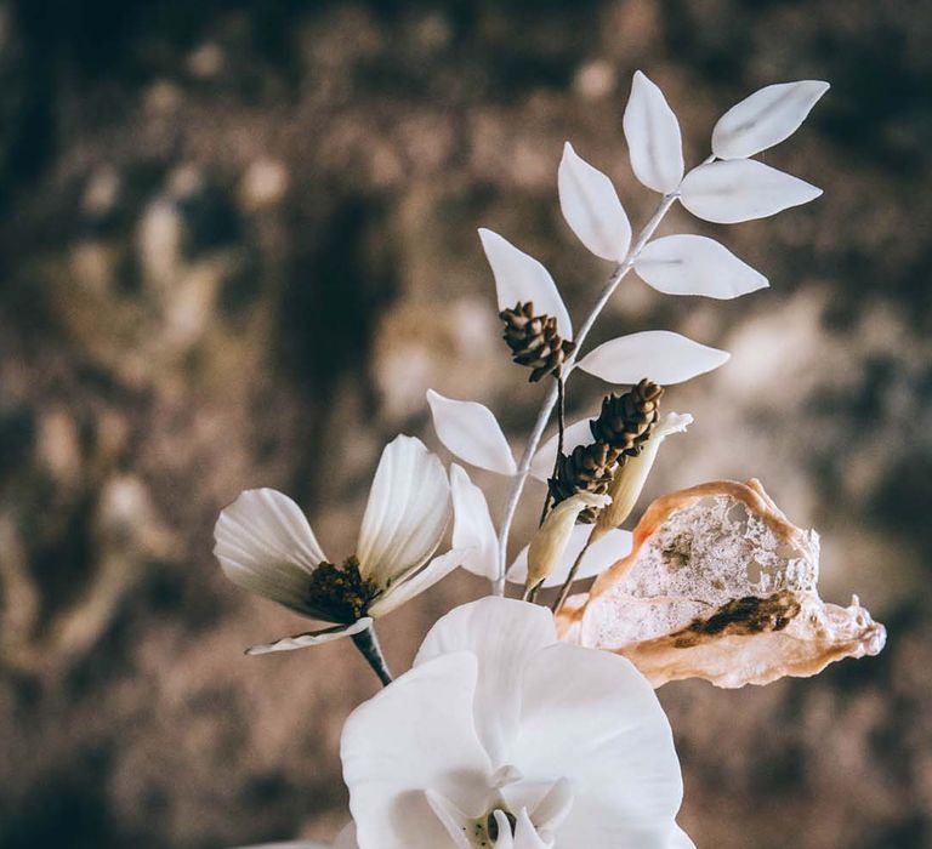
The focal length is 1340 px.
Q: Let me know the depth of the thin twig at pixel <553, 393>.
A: 0.358 metres, roughly.
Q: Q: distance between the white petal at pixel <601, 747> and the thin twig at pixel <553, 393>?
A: About 0.093 metres apart.
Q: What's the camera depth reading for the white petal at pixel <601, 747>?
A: Estimated at 0.331 metres.
